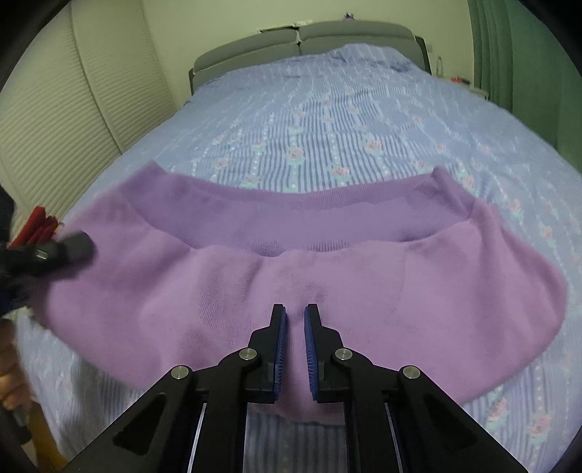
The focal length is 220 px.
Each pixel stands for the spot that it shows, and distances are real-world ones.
dist point (177, 275) to point (276, 379):
4.5 in
point (174, 330) z distance from camera:
4.6 in
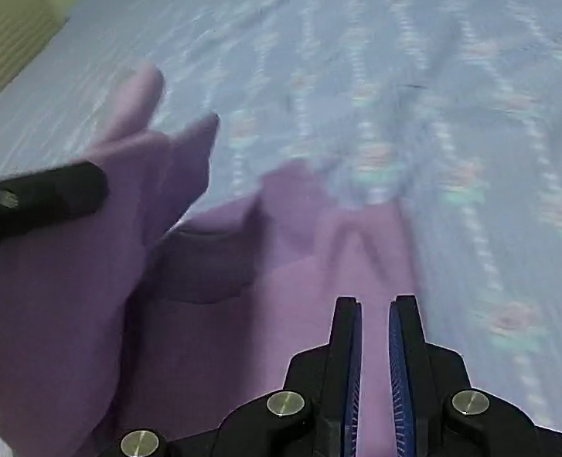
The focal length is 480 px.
dist point (172, 313) to point (192, 52):
15.0 in
point (192, 52) z distance from camera:
20.6 in
